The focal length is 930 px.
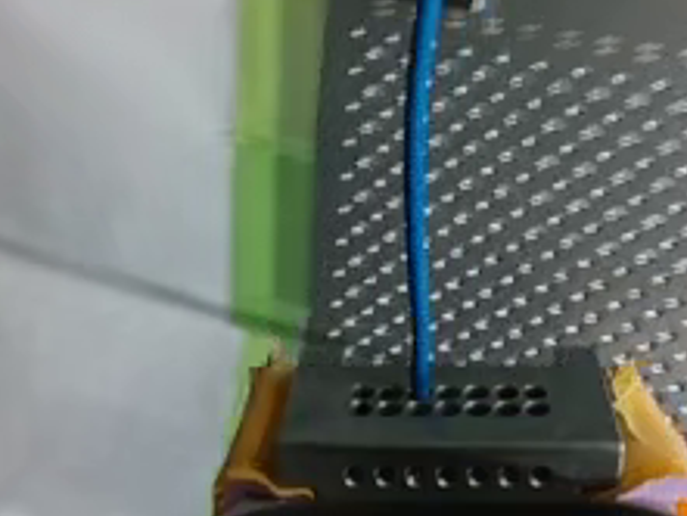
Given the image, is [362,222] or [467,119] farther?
[362,222]

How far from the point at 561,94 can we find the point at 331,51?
5.02 inches

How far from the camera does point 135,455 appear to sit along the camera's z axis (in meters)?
0.673

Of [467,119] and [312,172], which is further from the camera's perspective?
[312,172]

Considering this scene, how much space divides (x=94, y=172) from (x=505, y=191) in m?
0.261

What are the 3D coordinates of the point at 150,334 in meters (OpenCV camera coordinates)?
(-0.125, 0.050, 0.626)

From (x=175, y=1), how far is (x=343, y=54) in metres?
0.103

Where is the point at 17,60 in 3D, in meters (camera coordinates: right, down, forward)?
(-0.197, -0.120, 0.595)

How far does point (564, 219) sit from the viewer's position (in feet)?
1.614

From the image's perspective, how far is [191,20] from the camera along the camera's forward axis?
0.539m

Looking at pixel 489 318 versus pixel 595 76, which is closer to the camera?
pixel 595 76

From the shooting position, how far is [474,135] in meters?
0.496

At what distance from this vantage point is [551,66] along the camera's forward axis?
0.470m

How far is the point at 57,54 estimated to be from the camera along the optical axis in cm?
58.2

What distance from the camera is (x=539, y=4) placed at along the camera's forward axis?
0.463 m

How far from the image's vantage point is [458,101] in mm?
494

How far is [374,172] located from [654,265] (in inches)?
6.35

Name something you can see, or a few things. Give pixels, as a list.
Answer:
- black perforated block (455, 442)
